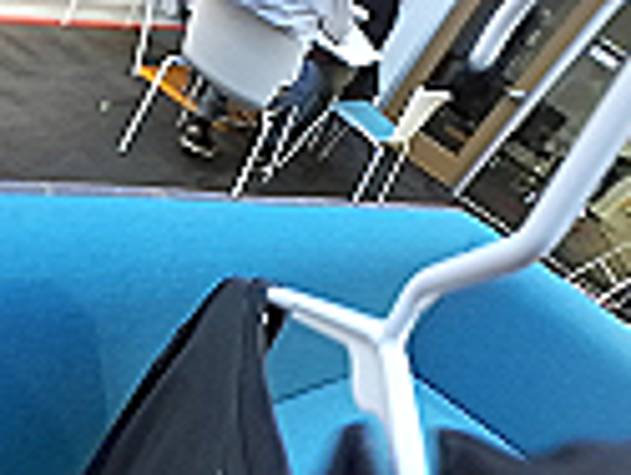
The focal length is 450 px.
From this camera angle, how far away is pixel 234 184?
82.67 inches

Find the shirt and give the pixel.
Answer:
(199, 411)

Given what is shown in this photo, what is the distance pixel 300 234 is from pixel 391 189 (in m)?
2.604

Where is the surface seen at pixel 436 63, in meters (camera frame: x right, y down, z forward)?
(0.948, -1.362, 3.579)

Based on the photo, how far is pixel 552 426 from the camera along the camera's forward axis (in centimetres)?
88.8

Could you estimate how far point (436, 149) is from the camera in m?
3.748

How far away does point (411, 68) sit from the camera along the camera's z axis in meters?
3.605

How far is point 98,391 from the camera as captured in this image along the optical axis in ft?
1.455

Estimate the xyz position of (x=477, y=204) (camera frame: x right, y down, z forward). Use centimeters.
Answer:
(131.4, -26.6, 369.5)

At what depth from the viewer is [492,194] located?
12.883 feet

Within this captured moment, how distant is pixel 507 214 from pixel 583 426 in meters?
3.115

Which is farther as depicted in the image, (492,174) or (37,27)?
(492,174)

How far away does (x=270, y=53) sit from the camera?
158.7 centimetres

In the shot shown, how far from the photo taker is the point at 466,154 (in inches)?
145.02

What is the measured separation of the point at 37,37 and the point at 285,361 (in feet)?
7.869

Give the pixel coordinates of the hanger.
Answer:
(487, 255)

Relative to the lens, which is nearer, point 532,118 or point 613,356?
point 613,356

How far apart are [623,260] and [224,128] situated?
3142 mm

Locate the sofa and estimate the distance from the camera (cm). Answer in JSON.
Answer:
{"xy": [27, 325], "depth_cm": 36.0}

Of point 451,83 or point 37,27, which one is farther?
point 451,83
